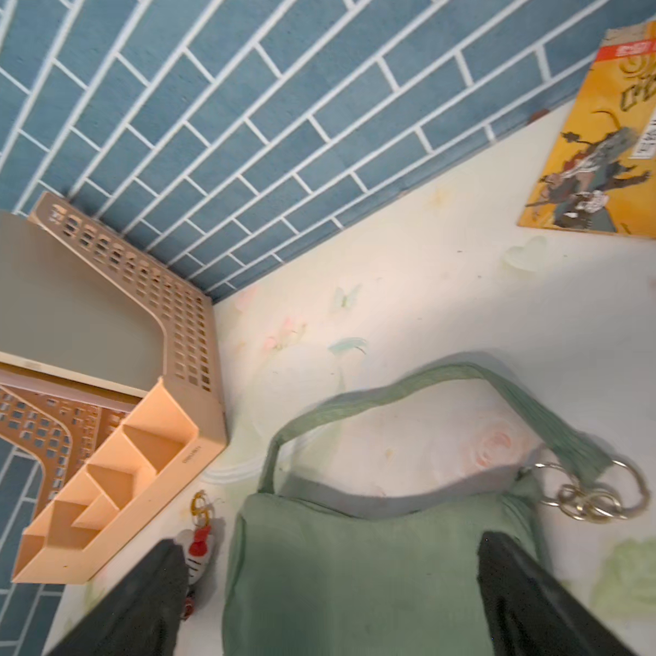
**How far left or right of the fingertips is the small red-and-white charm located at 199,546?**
13.0 centimetres left

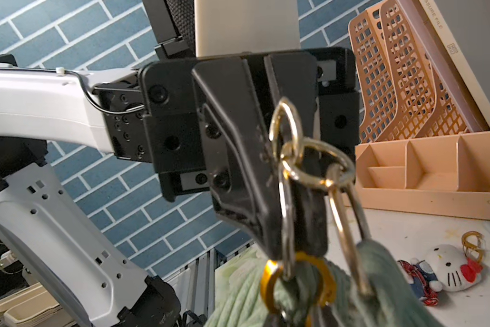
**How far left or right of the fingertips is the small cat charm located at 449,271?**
17.4 centimetres right

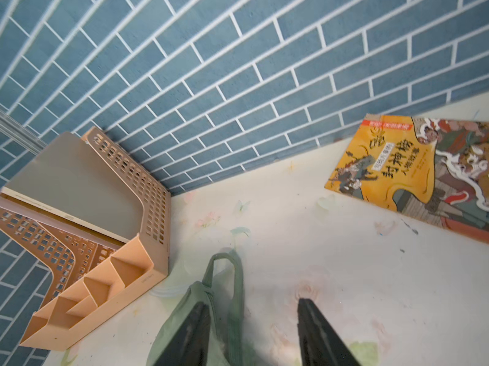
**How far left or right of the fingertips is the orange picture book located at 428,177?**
27.1 centimetres right

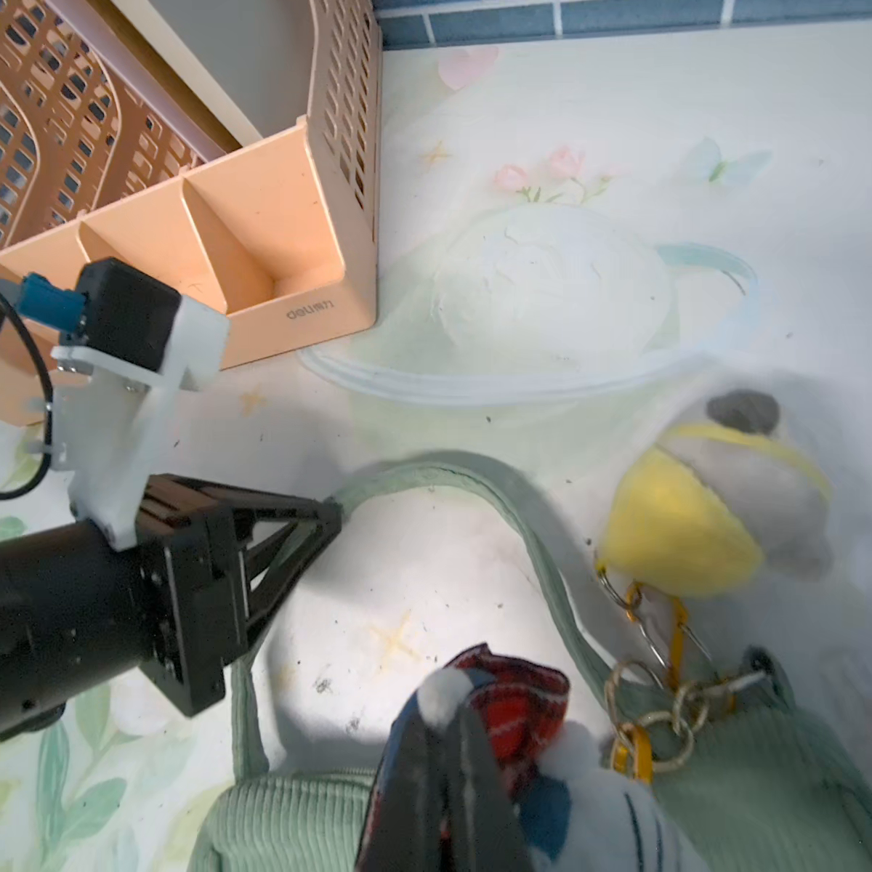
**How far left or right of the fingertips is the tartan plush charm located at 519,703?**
1.6 centimetres right

